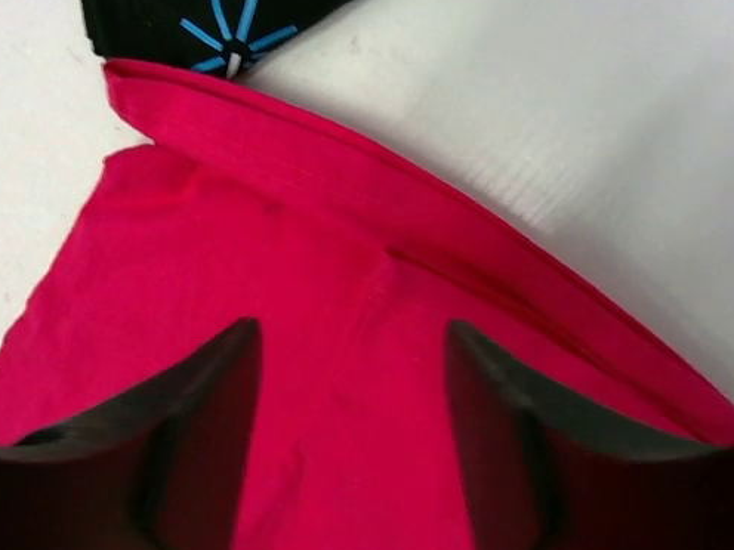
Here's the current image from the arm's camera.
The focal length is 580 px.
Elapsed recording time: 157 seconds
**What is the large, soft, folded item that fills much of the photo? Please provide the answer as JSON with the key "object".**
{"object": "red cloth or fabric item"}

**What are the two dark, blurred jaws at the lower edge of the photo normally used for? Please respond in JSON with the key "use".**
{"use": "gripping and holding objects"}

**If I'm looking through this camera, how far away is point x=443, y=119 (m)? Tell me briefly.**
Somewhere near 0.215 m.

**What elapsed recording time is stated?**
The stated elapsed recording time is 157 seconds.

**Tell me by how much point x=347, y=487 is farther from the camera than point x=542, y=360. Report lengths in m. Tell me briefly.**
About 0.037 m.

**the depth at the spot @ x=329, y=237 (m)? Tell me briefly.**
Looks like 0.235 m.

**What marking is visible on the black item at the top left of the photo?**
Blue lines radiating from a point

